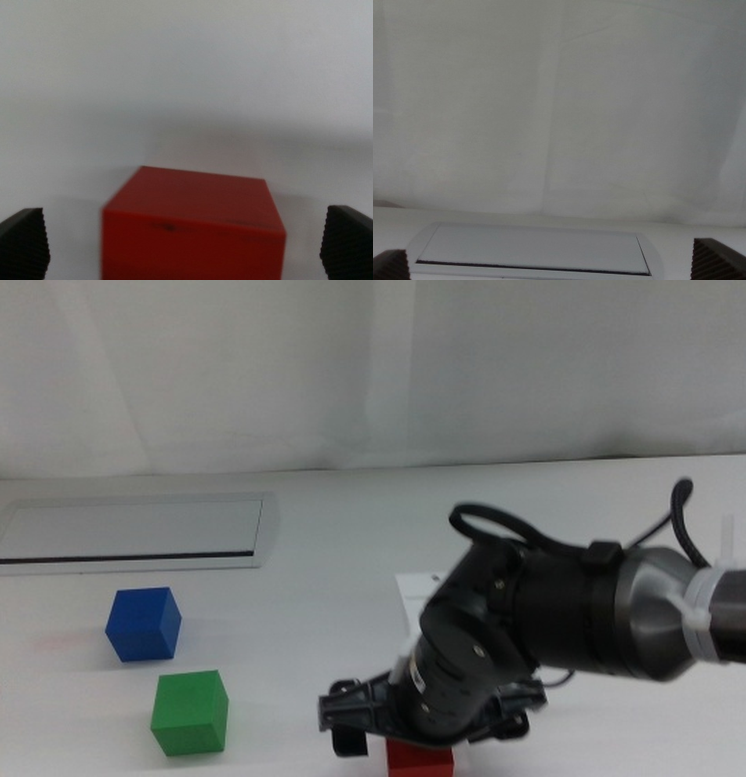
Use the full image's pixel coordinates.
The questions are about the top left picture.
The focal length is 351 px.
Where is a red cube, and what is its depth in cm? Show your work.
Position in the image: (192, 226)
Edges: (102, 223), (282, 223)
Size in the image = 282 − 102 = 180 px
Actual size ≈ 6.0 cm
Depth = focal length × actual size / size in the image = 351 × 6.0 / 180 = 11.7 cm
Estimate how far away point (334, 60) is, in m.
0.133
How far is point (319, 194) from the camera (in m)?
0.143
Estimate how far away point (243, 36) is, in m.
0.135
